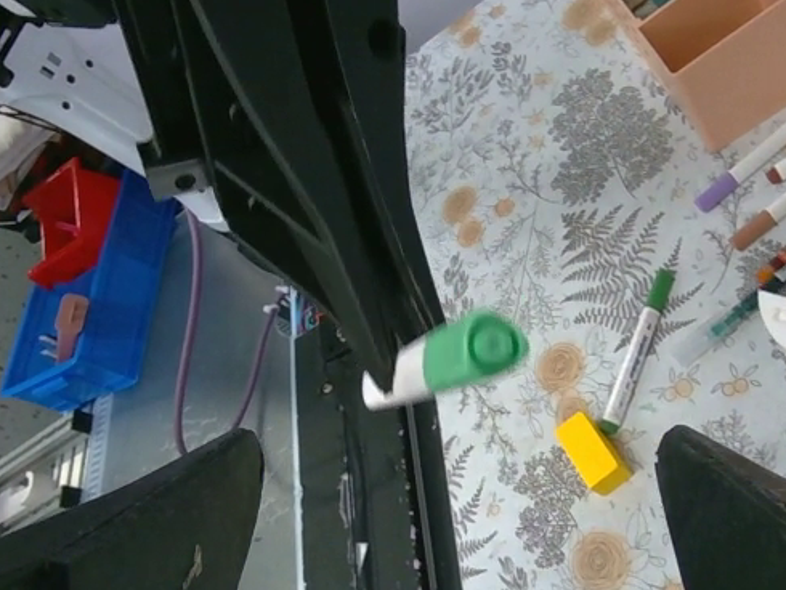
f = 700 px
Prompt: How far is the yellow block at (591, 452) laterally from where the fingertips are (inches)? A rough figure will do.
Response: Around 3 in to the right.

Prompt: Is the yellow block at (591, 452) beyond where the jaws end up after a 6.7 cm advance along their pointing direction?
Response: yes

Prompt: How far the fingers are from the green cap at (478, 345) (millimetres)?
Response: Something like 39 mm.

